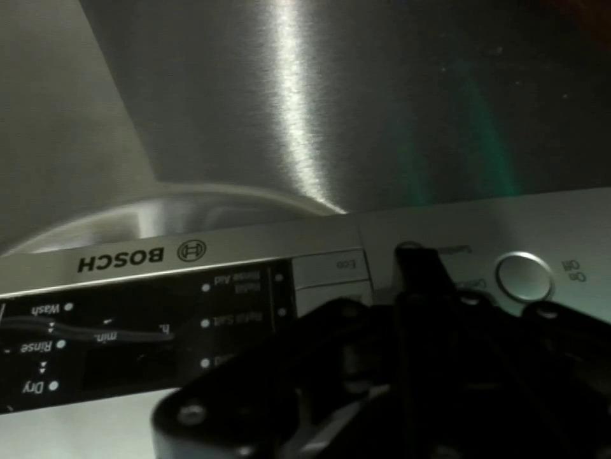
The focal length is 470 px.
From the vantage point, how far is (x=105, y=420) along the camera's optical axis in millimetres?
157

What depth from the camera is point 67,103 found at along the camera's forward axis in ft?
1.039

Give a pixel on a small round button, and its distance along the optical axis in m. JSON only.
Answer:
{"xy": [524, 277], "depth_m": 0.178}

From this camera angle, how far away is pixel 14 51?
378mm

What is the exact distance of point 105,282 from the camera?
18.8 centimetres

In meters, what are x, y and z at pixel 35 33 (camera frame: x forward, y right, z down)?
(0.402, -0.224, -0.163)

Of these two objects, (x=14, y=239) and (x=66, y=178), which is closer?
(x=14, y=239)

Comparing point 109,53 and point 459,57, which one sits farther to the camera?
point 109,53

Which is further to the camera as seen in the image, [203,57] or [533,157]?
[203,57]

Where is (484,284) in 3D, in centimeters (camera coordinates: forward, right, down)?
(17.6, 6.9, 2.1)

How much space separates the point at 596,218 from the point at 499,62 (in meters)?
0.162

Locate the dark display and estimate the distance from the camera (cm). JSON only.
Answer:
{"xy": [128, 356], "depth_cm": 16.9}

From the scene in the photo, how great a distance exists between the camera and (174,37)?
0.377m

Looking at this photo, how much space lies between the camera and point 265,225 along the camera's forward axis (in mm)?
199

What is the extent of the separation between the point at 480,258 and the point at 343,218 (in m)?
0.058

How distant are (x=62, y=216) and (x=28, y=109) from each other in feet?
0.394

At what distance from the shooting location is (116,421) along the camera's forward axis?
0.514ft

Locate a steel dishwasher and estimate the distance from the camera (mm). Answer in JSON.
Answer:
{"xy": [377, 115], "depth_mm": 280}

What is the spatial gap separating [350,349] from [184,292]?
88 millimetres

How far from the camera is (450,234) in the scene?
19.1 cm
